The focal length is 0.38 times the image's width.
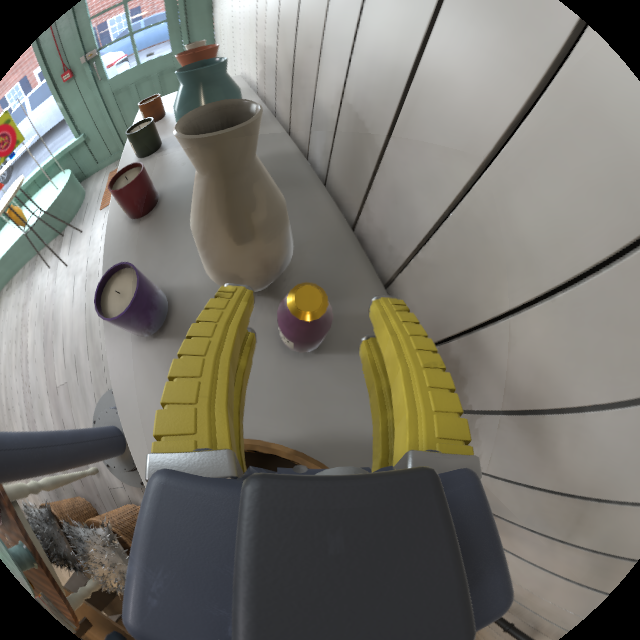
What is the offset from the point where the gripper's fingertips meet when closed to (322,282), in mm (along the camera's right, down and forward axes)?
(9, -58, 203)

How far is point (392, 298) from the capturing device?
139mm

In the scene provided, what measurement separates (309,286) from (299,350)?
4.20 inches

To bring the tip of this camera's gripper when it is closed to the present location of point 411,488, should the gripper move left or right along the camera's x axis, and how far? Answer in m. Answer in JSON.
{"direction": "right", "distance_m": 0.019}

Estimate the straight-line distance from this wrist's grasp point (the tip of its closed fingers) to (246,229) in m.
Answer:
0.11

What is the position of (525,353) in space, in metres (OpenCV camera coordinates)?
(0.181, 0.029, 0.156)

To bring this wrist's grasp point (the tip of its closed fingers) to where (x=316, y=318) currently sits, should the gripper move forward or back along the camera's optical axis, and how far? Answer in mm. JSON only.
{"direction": "forward", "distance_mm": 65}

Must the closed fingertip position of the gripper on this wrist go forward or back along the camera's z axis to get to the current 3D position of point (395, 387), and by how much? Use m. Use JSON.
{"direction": "back", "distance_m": 0.056}

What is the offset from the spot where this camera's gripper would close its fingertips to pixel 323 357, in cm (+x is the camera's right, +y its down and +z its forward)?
(1.0, 4.7, 17.1)

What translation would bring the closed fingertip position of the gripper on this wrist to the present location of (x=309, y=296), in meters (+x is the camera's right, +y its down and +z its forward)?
(-0.004, -0.024, 0.064)

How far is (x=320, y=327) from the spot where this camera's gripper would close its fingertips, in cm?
9.2

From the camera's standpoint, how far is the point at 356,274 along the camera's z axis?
14.17 inches

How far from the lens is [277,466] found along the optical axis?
0.27 metres

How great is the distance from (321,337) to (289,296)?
6.1cm

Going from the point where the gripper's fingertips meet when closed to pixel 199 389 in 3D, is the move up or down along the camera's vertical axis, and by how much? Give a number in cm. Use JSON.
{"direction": "down", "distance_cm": 1.9}

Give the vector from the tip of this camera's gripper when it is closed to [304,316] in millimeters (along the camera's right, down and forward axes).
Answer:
(-8, -6, 62)

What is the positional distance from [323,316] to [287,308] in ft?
0.12

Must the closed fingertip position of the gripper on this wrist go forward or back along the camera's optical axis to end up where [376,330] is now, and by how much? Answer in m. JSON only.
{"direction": "back", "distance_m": 0.019}

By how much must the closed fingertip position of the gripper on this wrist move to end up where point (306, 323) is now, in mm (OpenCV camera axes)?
(-7, 1, 81)

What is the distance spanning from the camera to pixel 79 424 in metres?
0.81
